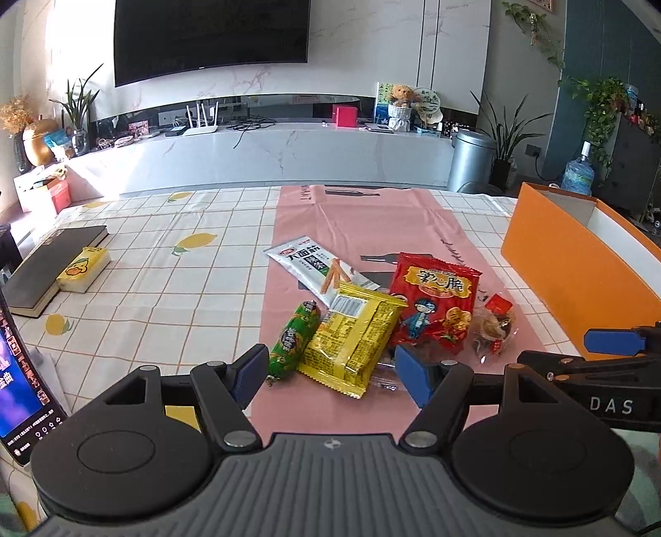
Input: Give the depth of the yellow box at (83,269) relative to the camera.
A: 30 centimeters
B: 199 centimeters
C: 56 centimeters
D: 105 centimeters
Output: A
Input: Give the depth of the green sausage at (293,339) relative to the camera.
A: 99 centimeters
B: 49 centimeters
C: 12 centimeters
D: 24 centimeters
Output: D
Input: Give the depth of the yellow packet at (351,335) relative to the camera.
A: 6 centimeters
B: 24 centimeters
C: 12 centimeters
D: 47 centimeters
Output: B
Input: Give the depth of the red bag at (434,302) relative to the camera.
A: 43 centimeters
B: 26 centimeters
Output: B
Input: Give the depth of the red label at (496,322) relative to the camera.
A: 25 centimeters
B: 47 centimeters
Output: A
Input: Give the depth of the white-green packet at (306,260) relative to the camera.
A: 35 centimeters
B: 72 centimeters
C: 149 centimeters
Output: A
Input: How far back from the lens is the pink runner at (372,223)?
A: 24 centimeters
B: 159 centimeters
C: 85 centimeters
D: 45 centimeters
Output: D
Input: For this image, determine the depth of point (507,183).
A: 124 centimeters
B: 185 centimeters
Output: B
